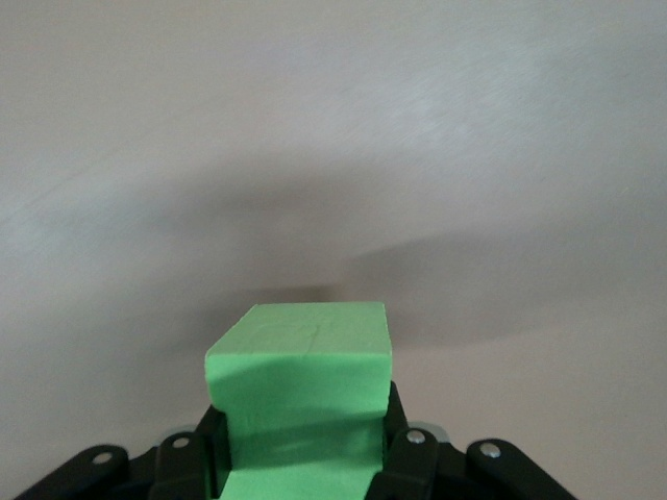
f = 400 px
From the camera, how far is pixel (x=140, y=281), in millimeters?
244 millimetres
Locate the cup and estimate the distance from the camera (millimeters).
I can't spot any cup.
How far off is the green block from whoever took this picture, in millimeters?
120 millimetres
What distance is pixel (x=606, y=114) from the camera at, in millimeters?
215 millimetres
